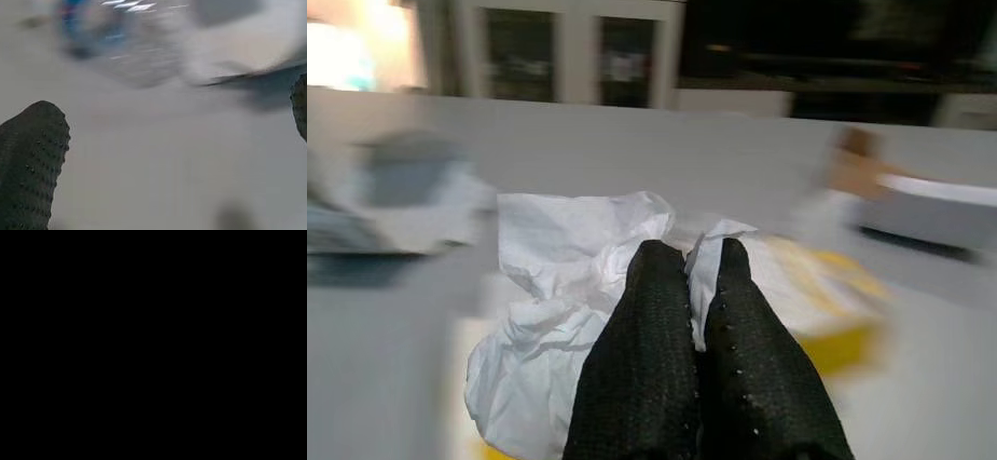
Depth reading at the spot at (49,5)?
A: 13 cm B: 26 cm C: 6 cm D: 55 cm
B
Camera distance of the spot at (41,107)?
A: 9 cm B: 14 cm
A
what is distance of the spot at (193,25) to the camera
A: 57 cm B: 26 cm C: 125 cm D: 273 cm
B
Is the spot at (198,212) in excess of 40 cm from the lens?
A: Yes B: No
B
